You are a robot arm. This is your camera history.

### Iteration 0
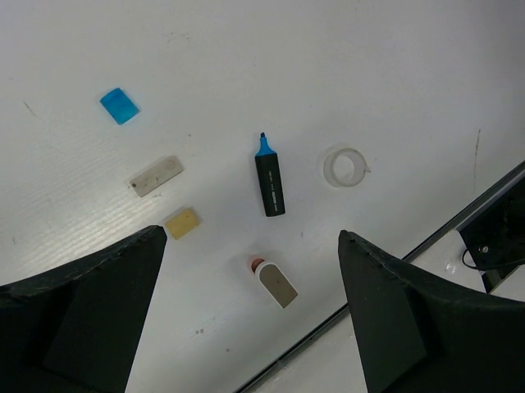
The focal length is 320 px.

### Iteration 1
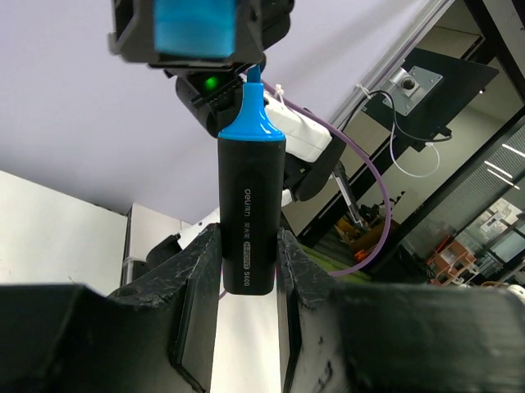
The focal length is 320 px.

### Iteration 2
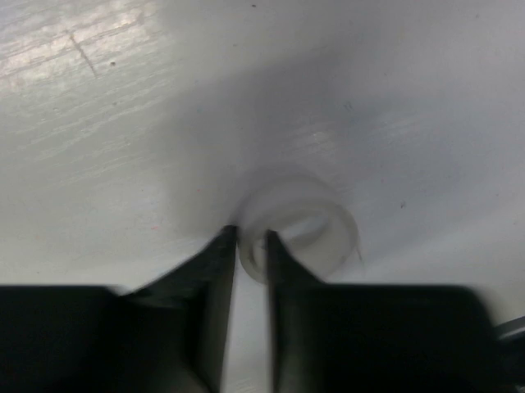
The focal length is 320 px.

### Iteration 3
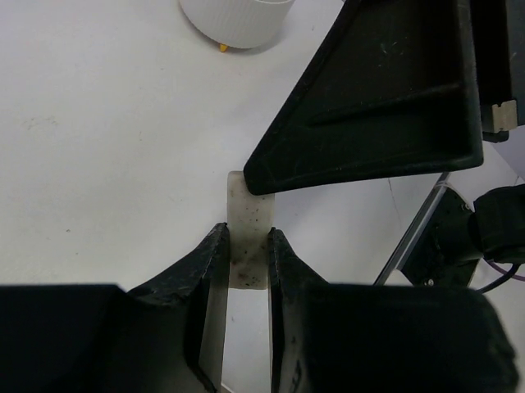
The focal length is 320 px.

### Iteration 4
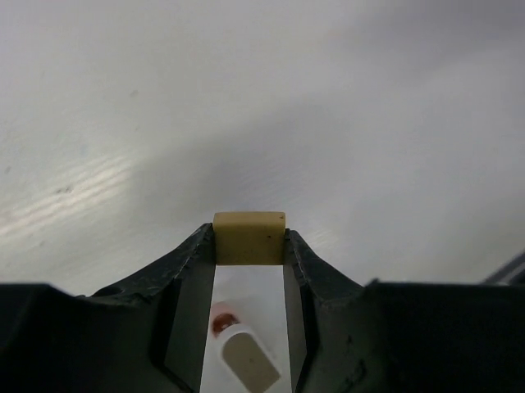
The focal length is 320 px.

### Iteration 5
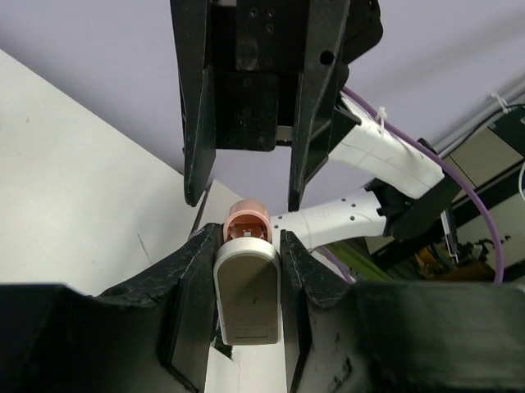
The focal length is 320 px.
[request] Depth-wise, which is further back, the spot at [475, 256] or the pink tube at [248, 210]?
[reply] spot at [475, 256]
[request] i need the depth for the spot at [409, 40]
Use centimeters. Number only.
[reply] 57.3
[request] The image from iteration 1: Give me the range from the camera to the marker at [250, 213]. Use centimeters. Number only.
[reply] 13.7
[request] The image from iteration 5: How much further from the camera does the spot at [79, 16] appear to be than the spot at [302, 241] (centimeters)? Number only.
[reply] 11.9
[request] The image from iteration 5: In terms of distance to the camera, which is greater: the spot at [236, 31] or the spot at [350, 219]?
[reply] spot at [350, 219]
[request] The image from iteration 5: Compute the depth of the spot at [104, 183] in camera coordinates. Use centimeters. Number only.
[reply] 55.6
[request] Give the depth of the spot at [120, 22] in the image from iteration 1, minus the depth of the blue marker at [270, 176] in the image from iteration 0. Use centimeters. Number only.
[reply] -21.8
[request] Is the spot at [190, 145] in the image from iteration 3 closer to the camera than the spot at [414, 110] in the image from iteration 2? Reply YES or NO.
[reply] NO
